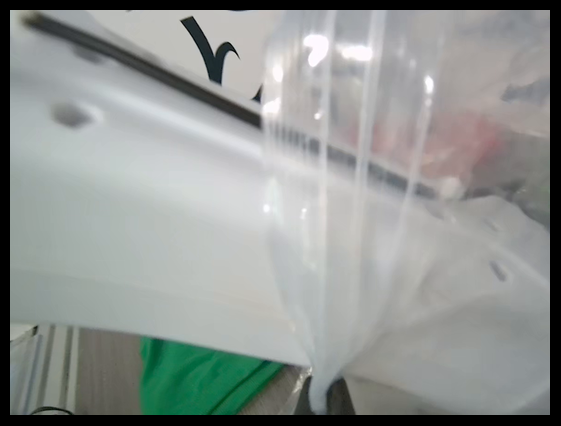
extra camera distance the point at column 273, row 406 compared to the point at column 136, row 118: 23.6 cm
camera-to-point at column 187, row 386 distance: 36.1 cm
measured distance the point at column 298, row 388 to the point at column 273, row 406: 2.7 cm
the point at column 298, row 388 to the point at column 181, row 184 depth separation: 23.7 cm
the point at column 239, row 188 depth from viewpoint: 7.4 cm
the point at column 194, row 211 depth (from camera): 7.2 cm
